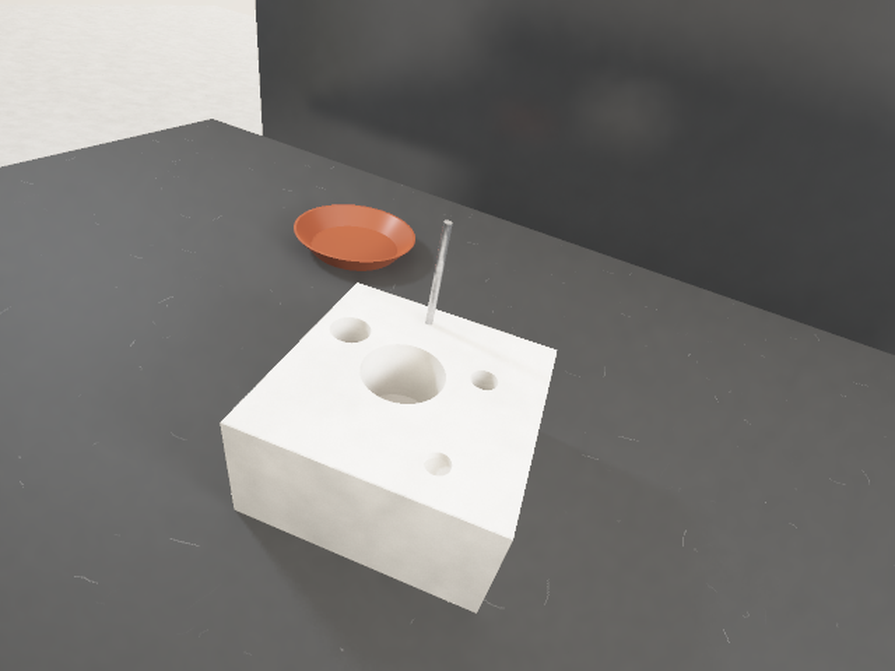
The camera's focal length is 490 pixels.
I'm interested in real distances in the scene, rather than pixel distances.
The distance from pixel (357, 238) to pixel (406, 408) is 31cm.
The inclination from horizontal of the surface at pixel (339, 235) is 0°.
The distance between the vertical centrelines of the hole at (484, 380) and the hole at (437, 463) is 6cm.
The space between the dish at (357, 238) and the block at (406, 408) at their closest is 11cm.
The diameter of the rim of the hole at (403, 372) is 5cm.
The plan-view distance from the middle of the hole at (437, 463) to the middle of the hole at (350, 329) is 10cm.
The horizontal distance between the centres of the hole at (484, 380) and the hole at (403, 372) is 4cm.
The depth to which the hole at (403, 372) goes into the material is 4cm.
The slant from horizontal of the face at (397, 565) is 90°.
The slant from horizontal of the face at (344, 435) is 0°.
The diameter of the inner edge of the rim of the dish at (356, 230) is 11cm.
